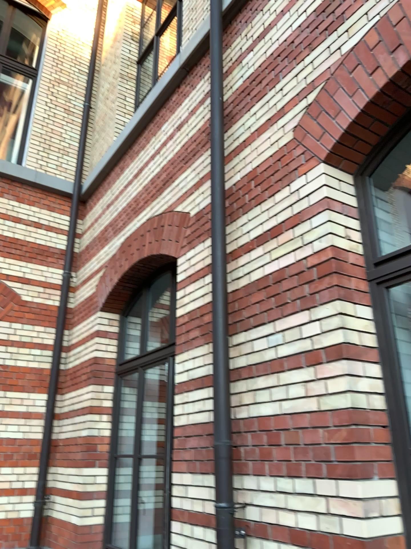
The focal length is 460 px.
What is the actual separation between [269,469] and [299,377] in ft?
1.56

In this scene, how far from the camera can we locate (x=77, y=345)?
4777 millimetres

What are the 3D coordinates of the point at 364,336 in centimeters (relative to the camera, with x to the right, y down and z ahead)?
(76, 32, 217)

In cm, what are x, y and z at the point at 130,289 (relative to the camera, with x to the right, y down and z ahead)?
(-79, 22, 487)

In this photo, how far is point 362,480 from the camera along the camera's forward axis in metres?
1.93

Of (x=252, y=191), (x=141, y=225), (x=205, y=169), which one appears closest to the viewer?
(x=252, y=191)

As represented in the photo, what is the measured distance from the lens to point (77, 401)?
457cm

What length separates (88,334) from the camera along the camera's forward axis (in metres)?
4.87

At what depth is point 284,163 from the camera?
272 cm

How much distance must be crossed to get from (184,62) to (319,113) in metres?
2.18

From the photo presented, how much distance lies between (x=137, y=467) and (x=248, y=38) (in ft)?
12.9

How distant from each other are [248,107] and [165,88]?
5.39ft

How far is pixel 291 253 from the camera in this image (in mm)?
2498

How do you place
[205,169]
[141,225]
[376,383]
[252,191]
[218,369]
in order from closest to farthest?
[376,383] < [218,369] < [252,191] < [205,169] < [141,225]

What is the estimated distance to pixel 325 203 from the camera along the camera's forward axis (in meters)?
2.45

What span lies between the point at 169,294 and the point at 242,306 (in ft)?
4.68

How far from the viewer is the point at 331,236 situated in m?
2.37

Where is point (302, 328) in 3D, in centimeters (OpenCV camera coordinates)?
(49, 30, 231)

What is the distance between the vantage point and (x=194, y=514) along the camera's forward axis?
2703 mm

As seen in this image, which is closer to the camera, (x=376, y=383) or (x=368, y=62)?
(x=376, y=383)

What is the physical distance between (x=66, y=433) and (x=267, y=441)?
9.19 ft

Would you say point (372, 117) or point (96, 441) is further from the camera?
point (96, 441)

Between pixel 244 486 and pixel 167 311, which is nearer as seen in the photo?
pixel 244 486
